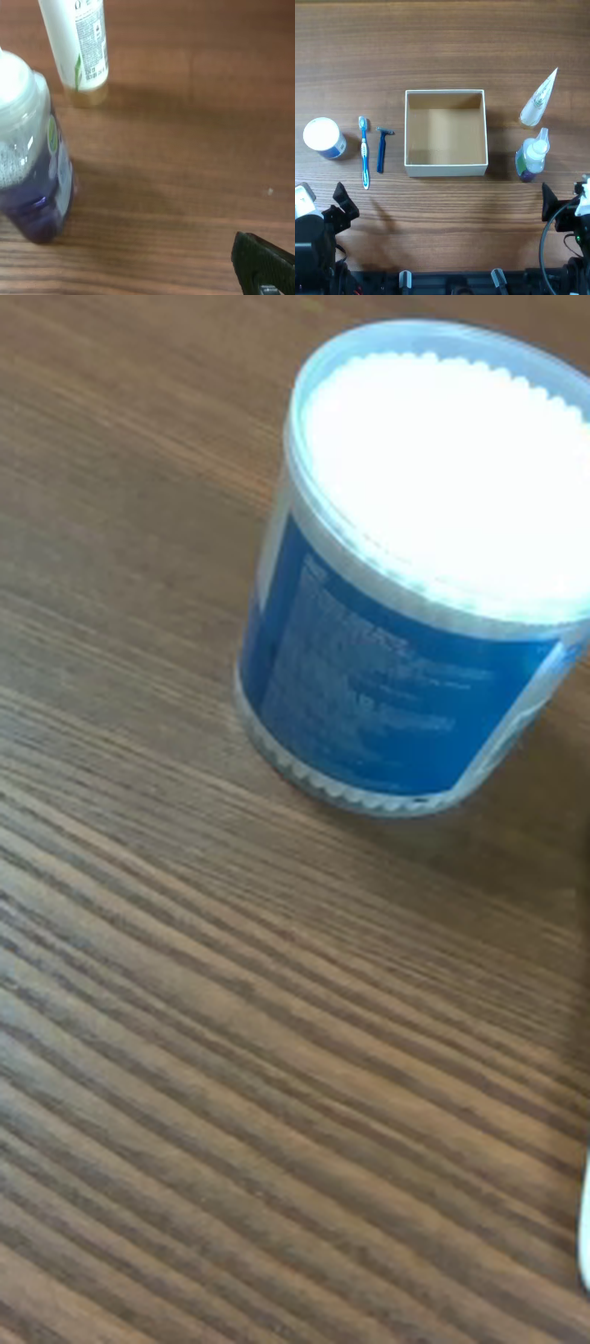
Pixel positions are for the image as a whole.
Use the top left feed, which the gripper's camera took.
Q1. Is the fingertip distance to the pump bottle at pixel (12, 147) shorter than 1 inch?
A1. no

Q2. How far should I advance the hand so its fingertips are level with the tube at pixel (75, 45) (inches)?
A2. ~6.4 inches

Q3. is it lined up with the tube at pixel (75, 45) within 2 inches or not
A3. no

